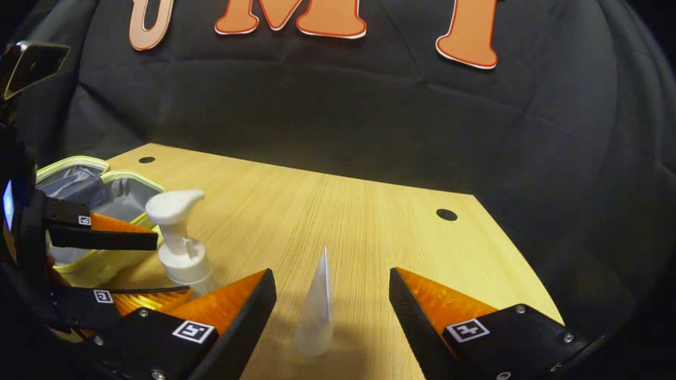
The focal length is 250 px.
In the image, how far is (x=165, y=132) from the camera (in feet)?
1.975

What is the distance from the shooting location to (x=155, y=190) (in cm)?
33.9

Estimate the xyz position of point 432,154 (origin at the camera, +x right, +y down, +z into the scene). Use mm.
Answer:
(230, -93, 552)

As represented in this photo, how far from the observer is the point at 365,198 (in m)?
0.543

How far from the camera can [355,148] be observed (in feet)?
1.872

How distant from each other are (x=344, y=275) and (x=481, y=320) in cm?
27.4

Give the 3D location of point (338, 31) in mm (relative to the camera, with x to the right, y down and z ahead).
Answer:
(3, -361, 390)

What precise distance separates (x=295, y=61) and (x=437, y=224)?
0.496 meters

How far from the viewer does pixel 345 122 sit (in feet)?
1.735

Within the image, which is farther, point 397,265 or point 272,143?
point 272,143

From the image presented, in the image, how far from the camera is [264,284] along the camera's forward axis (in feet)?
0.439

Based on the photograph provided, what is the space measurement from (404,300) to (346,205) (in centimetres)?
38.8

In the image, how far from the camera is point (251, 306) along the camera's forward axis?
10.4cm

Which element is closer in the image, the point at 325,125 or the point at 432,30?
the point at 432,30

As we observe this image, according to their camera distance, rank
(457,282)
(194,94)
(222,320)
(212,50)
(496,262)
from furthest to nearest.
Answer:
(194,94)
(212,50)
(496,262)
(457,282)
(222,320)

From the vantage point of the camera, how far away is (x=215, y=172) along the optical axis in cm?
55.6

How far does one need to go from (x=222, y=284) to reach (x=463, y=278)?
360 mm

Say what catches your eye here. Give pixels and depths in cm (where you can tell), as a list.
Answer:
- table (387,243): 40.8 cm
- tube (316,307)
- suitcase (130,199): 35.6 cm
- pump bottle (182,243): 17.0 cm
